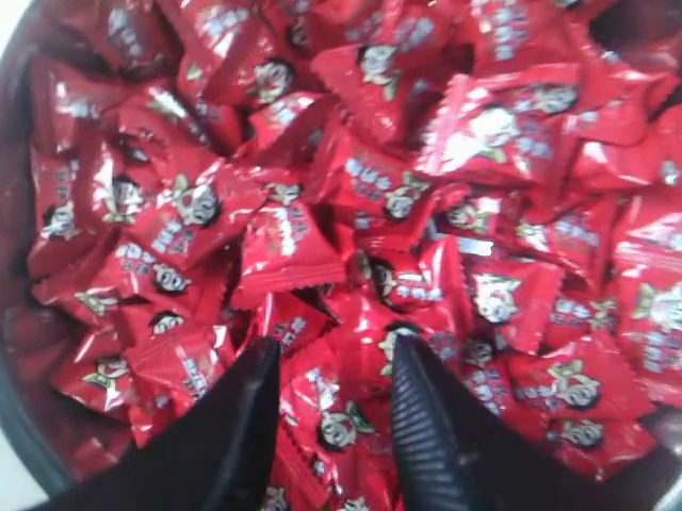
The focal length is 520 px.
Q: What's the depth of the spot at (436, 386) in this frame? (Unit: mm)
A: 92 mm
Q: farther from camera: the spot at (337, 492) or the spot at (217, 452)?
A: the spot at (337, 492)
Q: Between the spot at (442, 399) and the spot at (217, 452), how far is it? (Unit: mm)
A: 37 mm
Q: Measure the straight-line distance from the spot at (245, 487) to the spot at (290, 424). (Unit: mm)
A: 79 mm
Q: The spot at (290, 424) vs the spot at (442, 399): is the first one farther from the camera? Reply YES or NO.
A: YES
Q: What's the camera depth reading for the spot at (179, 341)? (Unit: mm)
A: 164 mm
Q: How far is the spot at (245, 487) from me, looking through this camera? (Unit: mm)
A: 82 mm
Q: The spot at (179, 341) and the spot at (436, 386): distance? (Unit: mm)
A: 98 mm
